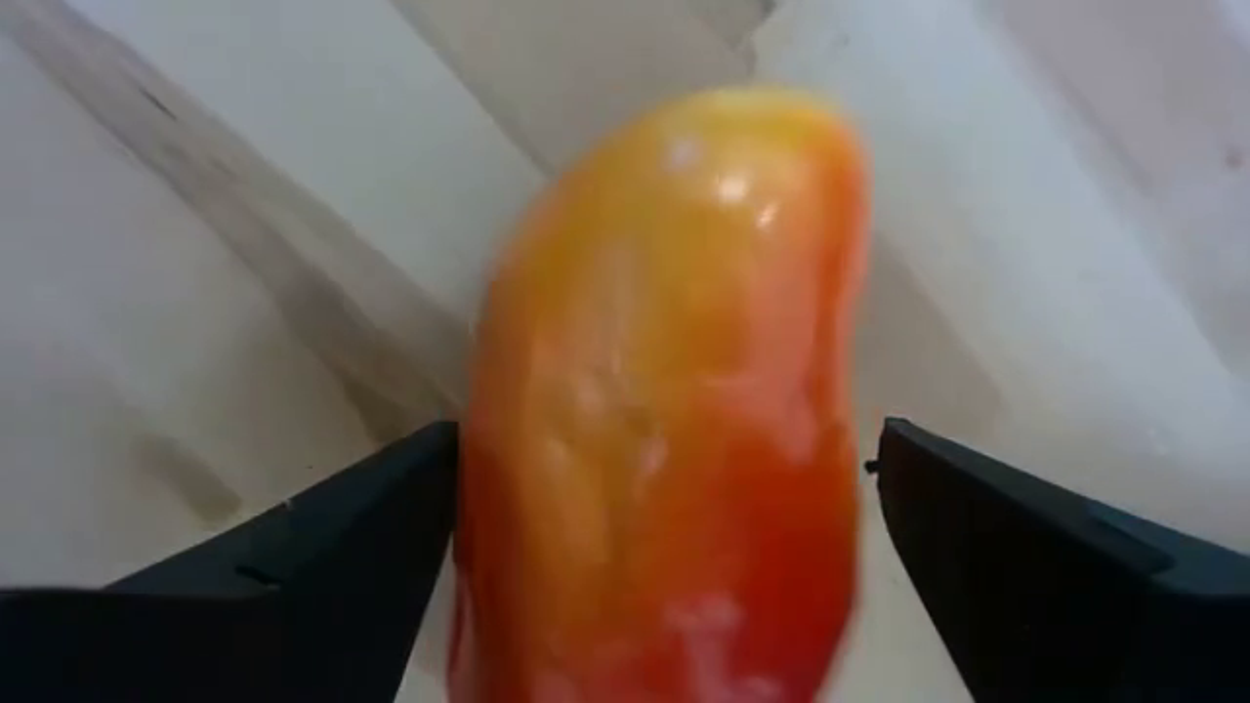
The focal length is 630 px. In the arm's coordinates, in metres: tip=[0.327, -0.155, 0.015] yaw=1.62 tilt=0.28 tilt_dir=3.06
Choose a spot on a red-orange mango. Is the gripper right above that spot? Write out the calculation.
Red-orange mango: pixel (665, 391)
Going straight down, the gripper lands at: (684, 461)
Error right in the picture ≈ -0.005 m
Error up in the picture ≈ 0.014 m
Picture right, in the arm's axes = (cos(yaw), sin(yaw)) = (cos(1.62), sin(1.62)) = (-0.049, 0.999)
Picture up, in the arm's axes = (-sin(yaw), cos(yaw)) = (-0.999, -0.049)
Move = error right × picture right + error up × picture up = -0.005 × (-0.049, 0.999) + 0.014 × (-0.999, -0.049) = (-0.014, -0.006) m
Target = tip + move = (0.327, -0.155) + (-0.014, -0.006) = (0.313, -0.161) m
Distance to move = √((-0.014)² + (-0.006)²) = 0.015 m
Lined up (within 0.02 m)? 0.015 < 0.02, so yes
